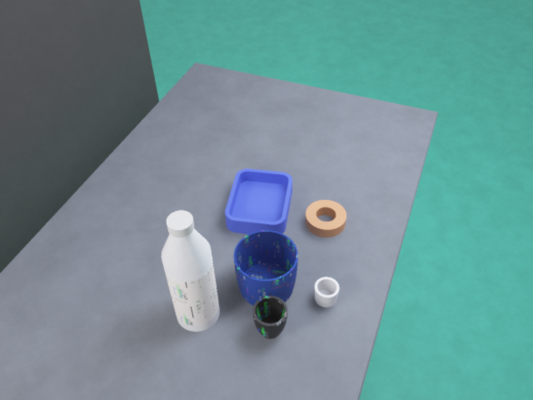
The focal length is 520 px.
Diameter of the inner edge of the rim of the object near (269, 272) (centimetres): 8.3
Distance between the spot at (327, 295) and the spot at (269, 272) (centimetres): 10.0
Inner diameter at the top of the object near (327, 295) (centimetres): 2.7
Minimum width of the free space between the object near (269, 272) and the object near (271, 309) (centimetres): 0.7
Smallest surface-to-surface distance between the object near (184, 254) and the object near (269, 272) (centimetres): 3.2
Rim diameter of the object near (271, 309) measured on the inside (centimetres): 3.9
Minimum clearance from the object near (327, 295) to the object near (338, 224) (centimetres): 9.6
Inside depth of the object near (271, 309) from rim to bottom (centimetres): 4.4
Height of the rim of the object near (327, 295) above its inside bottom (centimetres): 2.3
